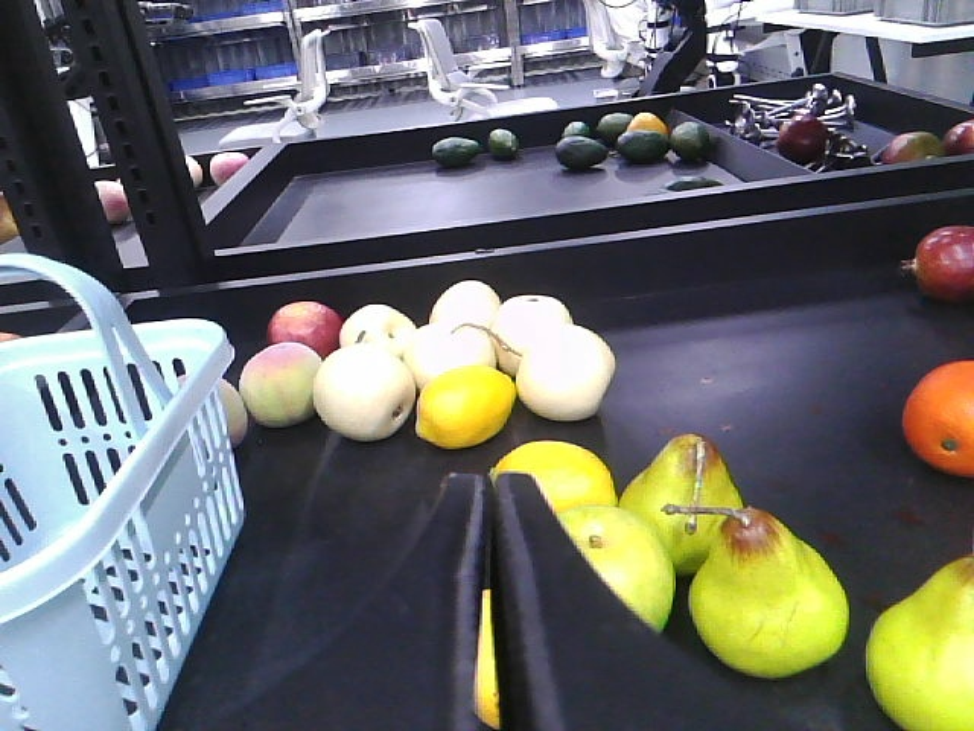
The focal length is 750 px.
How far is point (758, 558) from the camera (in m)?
0.372
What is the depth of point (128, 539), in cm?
38.4
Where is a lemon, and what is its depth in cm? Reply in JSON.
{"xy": [464, 404], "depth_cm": 60.0}
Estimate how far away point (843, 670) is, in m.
0.399
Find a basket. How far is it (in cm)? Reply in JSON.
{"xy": [124, 503], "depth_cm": 35.6}
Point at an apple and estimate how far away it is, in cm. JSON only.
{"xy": [362, 384], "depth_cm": 62.2}
